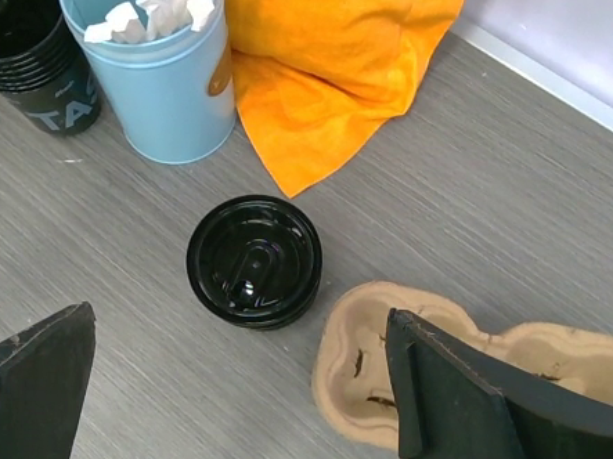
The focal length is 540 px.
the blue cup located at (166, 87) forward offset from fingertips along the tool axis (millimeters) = 251
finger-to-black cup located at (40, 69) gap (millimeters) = 320
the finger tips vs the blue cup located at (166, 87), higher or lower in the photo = lower
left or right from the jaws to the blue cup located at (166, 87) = left
